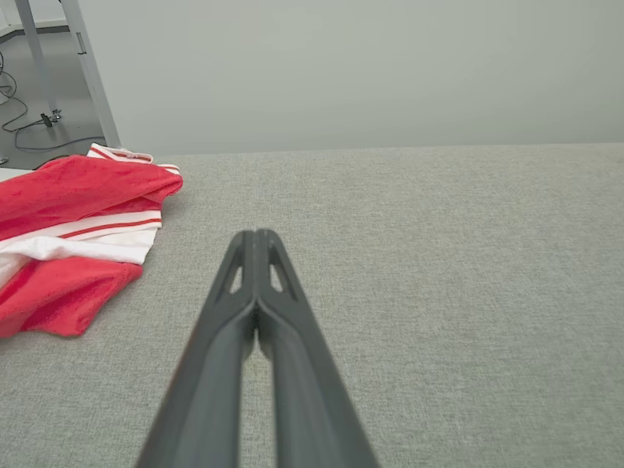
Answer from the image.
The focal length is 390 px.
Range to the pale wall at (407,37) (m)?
0.585 metres
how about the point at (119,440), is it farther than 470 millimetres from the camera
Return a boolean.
false
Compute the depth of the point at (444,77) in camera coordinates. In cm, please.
62.5 centimetres
